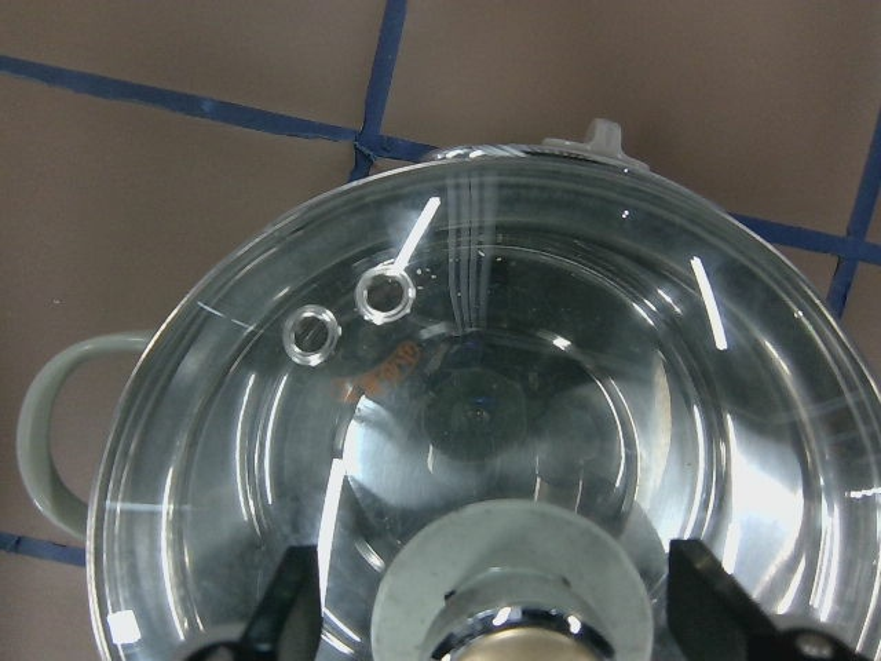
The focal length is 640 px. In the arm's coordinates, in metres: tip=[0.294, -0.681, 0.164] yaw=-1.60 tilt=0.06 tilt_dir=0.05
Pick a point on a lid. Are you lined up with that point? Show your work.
Lid: pixel (683, 406)
Where the gripper would land: (490, 561)
Offset right in the image: about 0.081 m
Offset up in the image: about 0.022 m
Image right, in the arm's axes = (cos(yaw), sin(yaw)) = (cos(-1.60), sin(-1.60)) = (-0.029, -1.000)
Image up, in the arm's axes = (-sin(yaw), cos(yaw)) = (1.000, -0.029)
Move = offset right * image right + offset up * image up = 0.081 * (-0.029, -1.000) + 0.022 * (1.000, -0.029) = (0.020, -0.082) m
New position = tip + move = (0.294, -0.681) + (0.020, -0.082) = (0.314, -0.763) m
Distance to move = sqrt(0.020^2 + (-0.082)^2) = 0.084 m
Lined up (within 0.02 m)? 0.084 >= 0.02, so no
